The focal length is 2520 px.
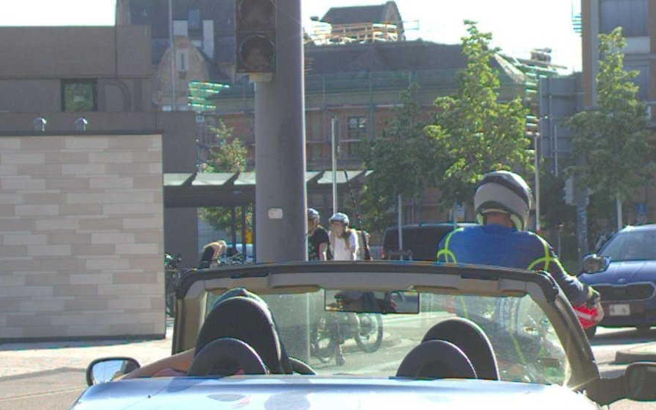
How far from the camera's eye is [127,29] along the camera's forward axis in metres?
72.8

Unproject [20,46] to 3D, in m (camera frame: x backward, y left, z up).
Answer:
(-72.28, 8.77, 4.51)

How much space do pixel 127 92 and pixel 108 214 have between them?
3825 centimetres

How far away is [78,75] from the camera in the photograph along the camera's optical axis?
72.6 meters

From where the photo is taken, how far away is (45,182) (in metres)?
34.6

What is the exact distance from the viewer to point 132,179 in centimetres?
3482

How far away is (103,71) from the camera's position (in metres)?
72.7

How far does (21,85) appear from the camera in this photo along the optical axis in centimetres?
7225

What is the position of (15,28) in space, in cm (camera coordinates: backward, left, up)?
(-7227, 891, 500)

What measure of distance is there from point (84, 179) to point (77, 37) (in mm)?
38308

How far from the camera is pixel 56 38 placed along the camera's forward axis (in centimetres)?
7245

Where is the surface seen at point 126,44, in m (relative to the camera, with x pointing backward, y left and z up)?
(-72.83, 5.81, 4.59)

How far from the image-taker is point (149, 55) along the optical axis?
72885 mm

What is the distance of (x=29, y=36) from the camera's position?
2848 inches
